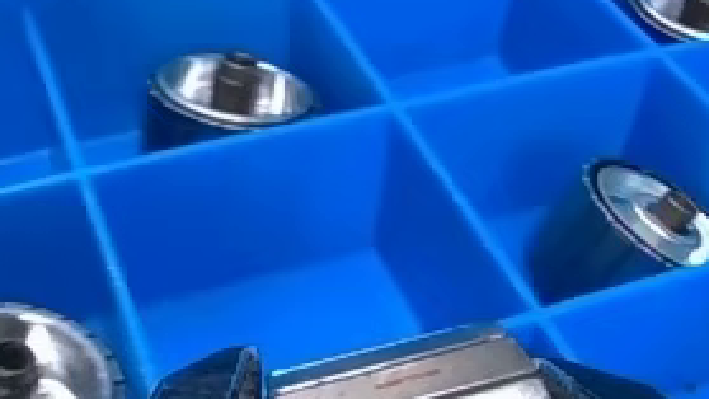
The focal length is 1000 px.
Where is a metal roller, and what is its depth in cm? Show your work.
Position in the image: (626, 224)
Edge pixels: (533, 242), (695, 201)
Size in the image = √((695 − 533)² + (242 − 201)²) = 167 px
Actual size ≈ 2.8 cm
Depth = focal length × actual size / size in the image = 1000 × 2.8 / 167 = 16.8 cm
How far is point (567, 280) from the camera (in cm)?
17.0
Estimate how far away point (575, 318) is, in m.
0.141
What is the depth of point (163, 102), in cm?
17.3
